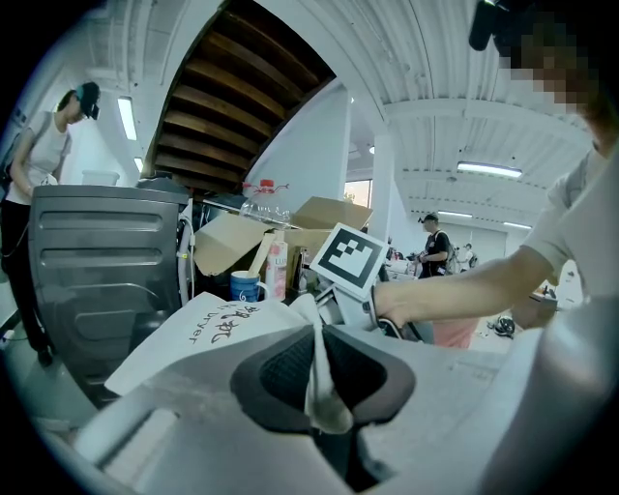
is the point at (250, 233) nearer to camera compared to the point at (376, 171)
Return a boolean.
Answer:
True
What depth does the camera see the point at (425, 189) at?
Answer:
Estimated at 285 cm.
What distance separates the point at (293, 122) from the camera?
Answer:
It's 140 cm away.
Not the pixel distance, the real one: how far is the point at (376, 171) from the point at (261, 176)?
Answer:
That's roughly 149 cm.
